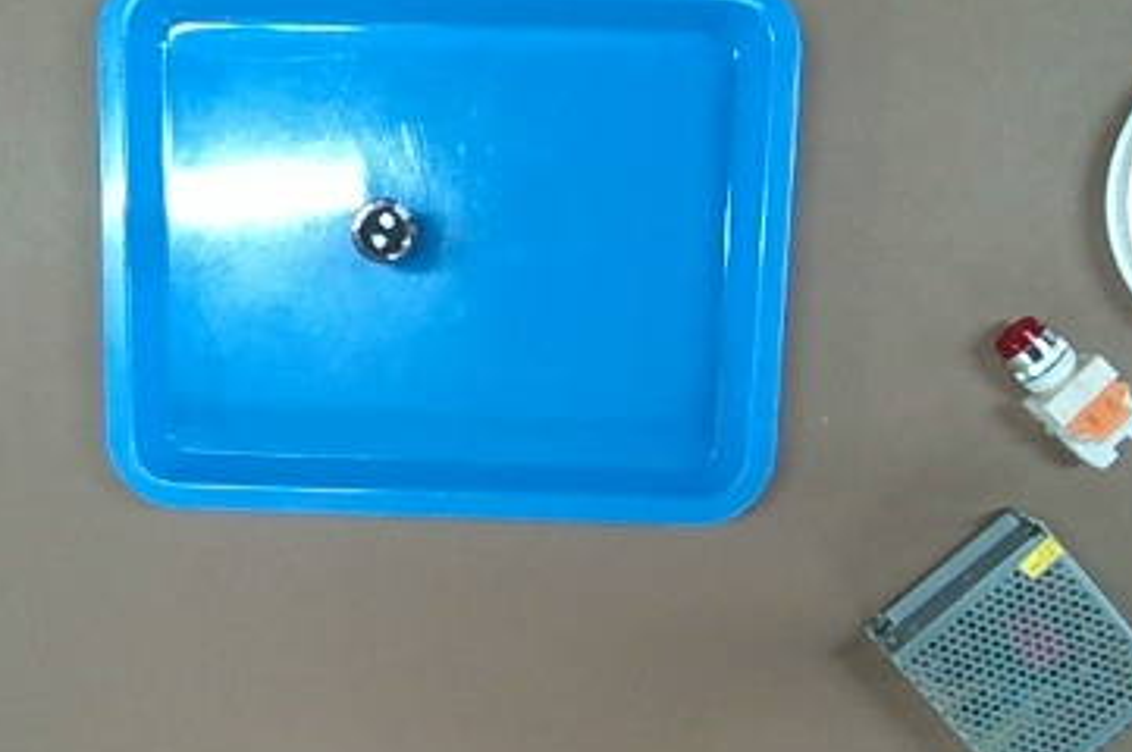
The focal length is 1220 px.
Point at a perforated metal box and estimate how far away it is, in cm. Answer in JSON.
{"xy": [1011, 640], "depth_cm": 60.8}
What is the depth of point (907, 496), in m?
0.635
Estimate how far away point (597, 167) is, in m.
0.608
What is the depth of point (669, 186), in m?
0.609
